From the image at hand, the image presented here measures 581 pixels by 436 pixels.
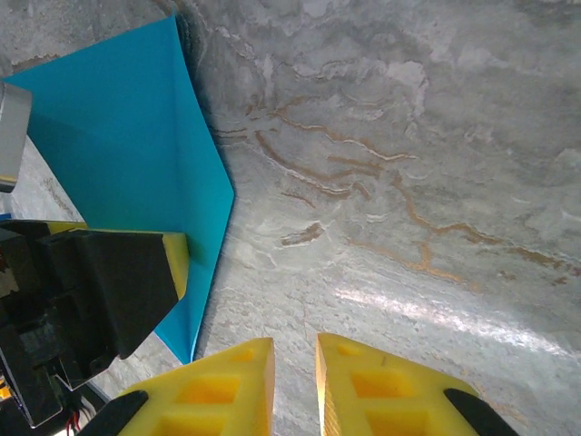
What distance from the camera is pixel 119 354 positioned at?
15.8cm

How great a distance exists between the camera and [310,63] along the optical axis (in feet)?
0.438

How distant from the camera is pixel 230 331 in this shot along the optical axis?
20.0 cm

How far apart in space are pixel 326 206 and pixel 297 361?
7.9cm

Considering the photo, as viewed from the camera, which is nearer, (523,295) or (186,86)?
(523,295)

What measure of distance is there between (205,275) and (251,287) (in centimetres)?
3.5

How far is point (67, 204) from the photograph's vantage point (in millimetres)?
329

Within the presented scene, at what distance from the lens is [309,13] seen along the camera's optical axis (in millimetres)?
130

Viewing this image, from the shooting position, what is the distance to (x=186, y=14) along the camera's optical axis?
173 mm

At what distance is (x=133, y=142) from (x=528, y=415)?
0.199 m

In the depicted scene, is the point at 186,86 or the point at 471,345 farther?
the point at 186,86

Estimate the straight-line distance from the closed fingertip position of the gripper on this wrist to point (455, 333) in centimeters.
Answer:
5.9

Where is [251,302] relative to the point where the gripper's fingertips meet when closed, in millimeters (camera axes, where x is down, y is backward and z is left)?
(8, -90, 22)

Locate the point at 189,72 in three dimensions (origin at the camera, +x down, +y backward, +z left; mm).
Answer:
(-75, -180, 52)

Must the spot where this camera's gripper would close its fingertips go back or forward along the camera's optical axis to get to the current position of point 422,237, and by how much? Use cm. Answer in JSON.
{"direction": "forward", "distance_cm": 2.5}

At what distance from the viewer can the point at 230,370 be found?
7.2 centimetres

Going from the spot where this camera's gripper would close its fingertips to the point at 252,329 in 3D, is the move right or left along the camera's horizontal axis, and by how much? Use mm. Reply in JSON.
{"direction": "left", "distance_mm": 22}

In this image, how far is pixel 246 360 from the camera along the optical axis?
7.7 cm

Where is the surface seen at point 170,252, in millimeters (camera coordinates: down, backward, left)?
(17, -175, 60)

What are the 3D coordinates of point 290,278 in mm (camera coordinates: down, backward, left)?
(27, -161, 0)

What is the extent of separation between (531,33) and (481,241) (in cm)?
5.7

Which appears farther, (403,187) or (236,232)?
(236,232)

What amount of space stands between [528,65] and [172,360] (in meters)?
0.258

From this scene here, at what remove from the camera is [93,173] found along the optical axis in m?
0.178

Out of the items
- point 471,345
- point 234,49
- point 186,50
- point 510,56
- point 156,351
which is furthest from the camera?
point 156,351

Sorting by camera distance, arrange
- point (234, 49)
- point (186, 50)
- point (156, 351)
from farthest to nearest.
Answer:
point (156, 351) → point (186, 50) → point (234, 49)
